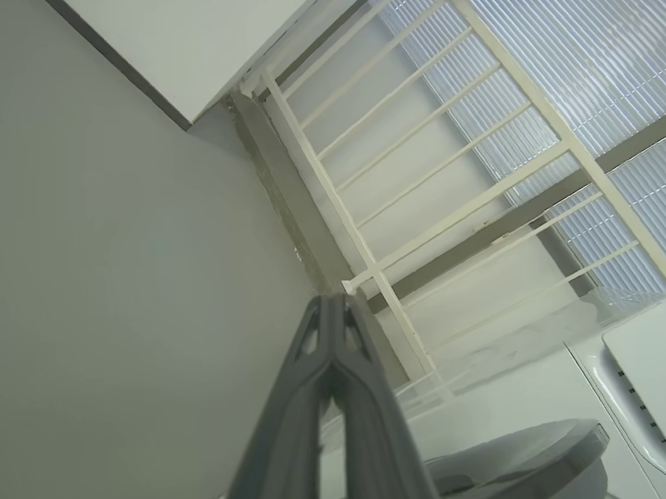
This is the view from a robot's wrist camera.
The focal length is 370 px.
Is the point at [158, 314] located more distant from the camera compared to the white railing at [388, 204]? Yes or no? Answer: No
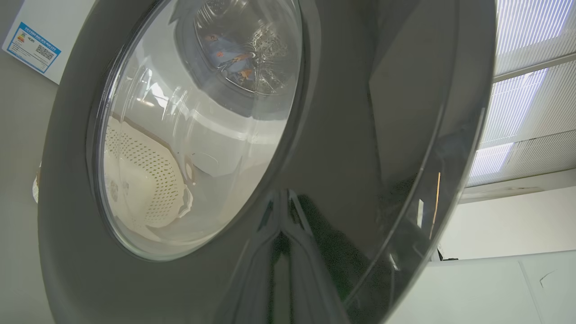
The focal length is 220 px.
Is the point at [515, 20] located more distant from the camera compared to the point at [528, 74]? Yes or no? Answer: No
